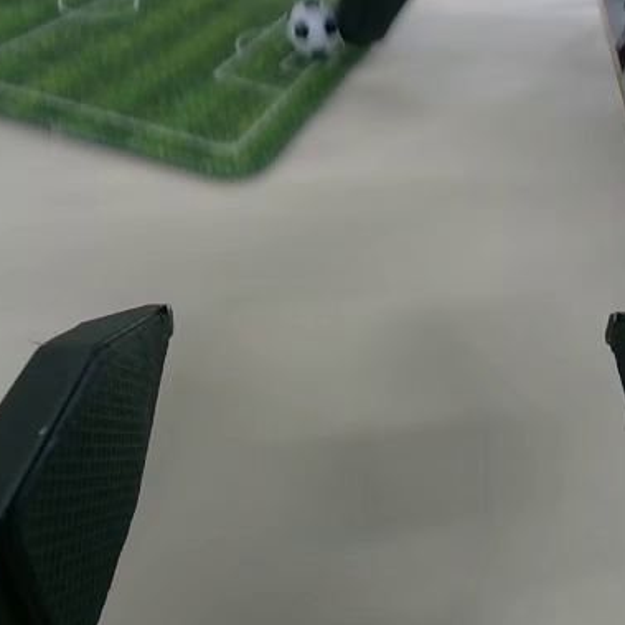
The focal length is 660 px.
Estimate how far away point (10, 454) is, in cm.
6.1
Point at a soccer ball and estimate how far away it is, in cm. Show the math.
Pixel: (314, 37)
Opposite edges: (312, 0), (312, 56)
Span in the image = 56 - 0 = 56 px
Actual span ~ 2.1 cm
Depth = focal length * actual span / span in the image = 660 * 2.1 / 56 = 24.8 cm
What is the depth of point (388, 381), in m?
0.140
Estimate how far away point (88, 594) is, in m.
0.070
